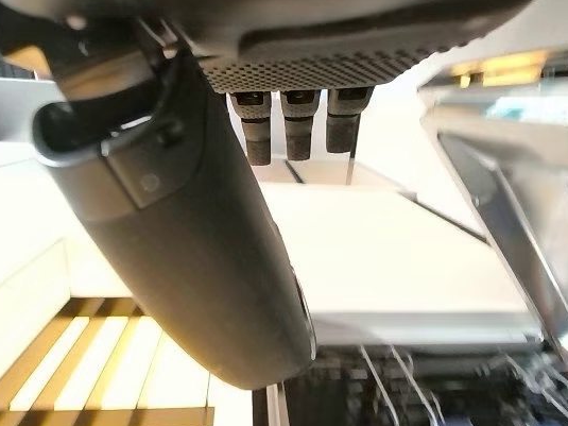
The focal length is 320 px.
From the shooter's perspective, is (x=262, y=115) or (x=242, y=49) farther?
(x=262, y=115)

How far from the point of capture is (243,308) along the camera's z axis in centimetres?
7.3

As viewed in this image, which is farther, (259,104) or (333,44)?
(259,104)

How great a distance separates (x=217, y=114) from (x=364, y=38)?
3.2cm

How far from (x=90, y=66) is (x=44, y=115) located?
0.017 metres

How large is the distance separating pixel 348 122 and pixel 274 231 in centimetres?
9.7

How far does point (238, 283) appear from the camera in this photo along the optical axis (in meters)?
0.069

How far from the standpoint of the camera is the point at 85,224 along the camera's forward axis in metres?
0.062

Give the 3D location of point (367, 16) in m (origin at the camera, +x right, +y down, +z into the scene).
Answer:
(0.015, -0.034, 0.058)

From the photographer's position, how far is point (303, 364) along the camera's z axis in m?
0.101

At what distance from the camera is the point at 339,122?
0.519 feet

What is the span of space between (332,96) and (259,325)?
10.0 centimetres

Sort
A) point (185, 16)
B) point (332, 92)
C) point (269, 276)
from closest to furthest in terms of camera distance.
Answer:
point (185, 16) < point (269, 276) < point (332, 92)

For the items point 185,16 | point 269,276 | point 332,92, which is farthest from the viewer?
point 332,92

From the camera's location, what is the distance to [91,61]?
51 mm

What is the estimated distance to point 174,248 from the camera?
0.060 m

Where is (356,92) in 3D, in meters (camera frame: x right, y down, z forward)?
(0.028, -0.047, 0.129)

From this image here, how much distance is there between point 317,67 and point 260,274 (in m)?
0.052

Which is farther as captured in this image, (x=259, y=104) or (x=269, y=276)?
(x=259, y=104)

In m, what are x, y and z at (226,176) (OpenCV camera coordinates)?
(-0.011, -0.007, 0.063)

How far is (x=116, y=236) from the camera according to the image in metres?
0.060

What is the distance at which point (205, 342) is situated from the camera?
7.5 cm

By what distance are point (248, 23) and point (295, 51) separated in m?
0.013
